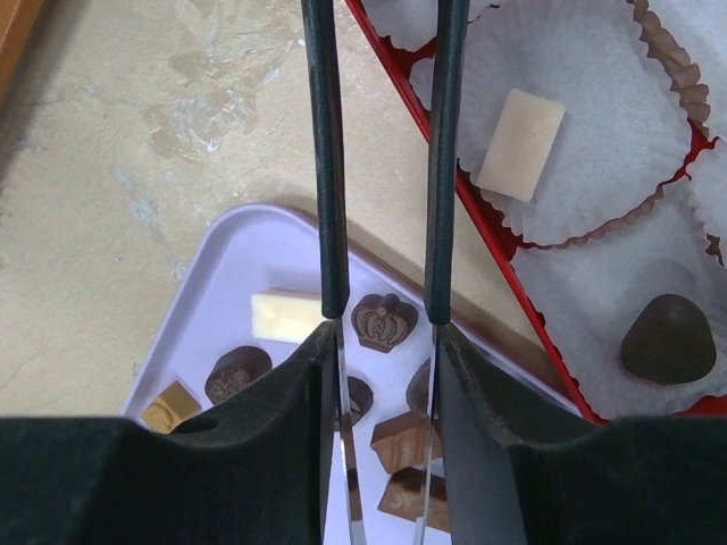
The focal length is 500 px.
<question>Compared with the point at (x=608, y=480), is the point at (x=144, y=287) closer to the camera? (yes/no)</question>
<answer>No.</answer>
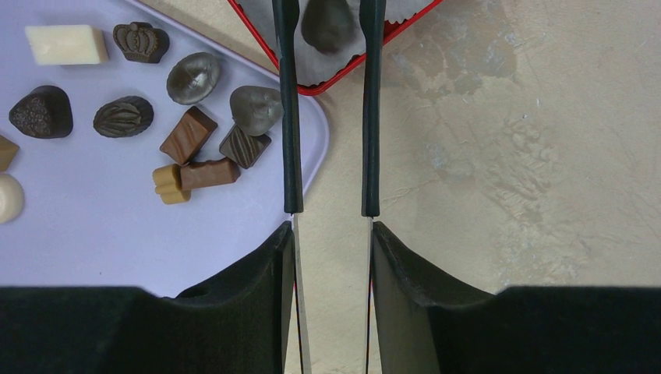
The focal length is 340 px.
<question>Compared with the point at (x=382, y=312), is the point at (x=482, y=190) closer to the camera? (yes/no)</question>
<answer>No.</answer>
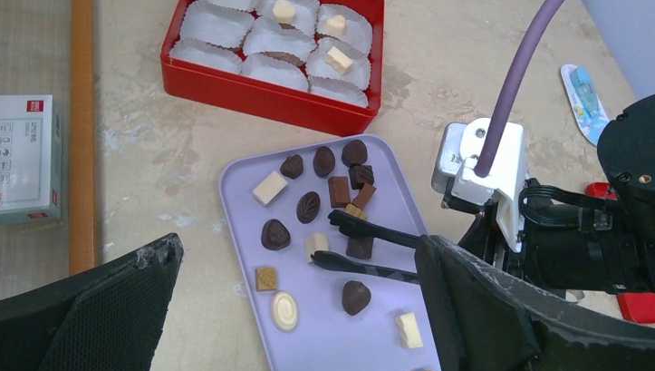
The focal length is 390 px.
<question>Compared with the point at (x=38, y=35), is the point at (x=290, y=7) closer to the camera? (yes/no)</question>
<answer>No.</answer>
